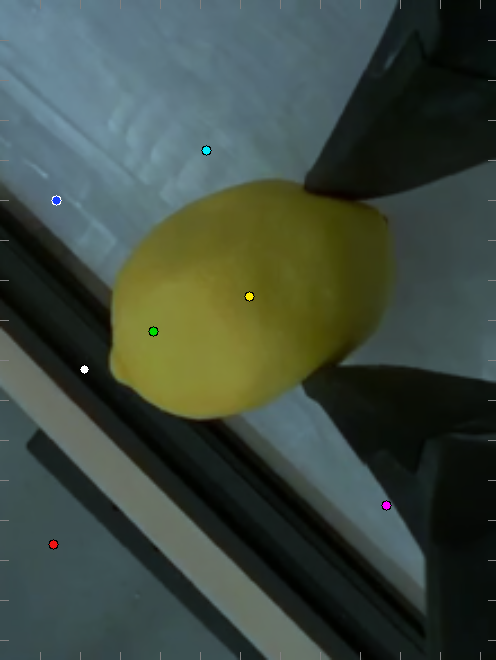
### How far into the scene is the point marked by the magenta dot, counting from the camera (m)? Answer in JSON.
{"result_m": 0.138}

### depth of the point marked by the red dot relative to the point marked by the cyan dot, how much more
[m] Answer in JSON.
{"result_m": 0.988}

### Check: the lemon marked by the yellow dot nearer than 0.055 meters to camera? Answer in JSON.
{"result": false}

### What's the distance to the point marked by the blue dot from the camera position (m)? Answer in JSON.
{"result_m": 0.148}

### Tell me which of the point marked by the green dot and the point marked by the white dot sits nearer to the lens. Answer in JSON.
{"result": "point marked by the green dot"}

